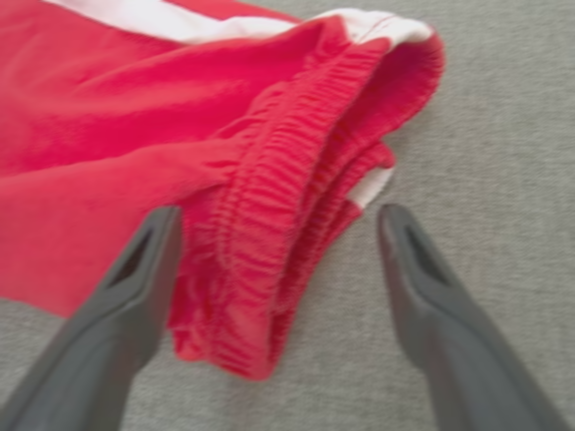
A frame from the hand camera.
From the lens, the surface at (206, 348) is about 5.3 in away.
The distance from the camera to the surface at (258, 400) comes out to 5.5 in.
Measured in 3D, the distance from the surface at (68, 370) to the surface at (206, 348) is 2.7 in.
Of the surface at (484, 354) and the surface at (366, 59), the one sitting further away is the surface at (366, 59).
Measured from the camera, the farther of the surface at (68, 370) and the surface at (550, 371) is the surface at (550, 371).
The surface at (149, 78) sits 7.2 in from the camera.
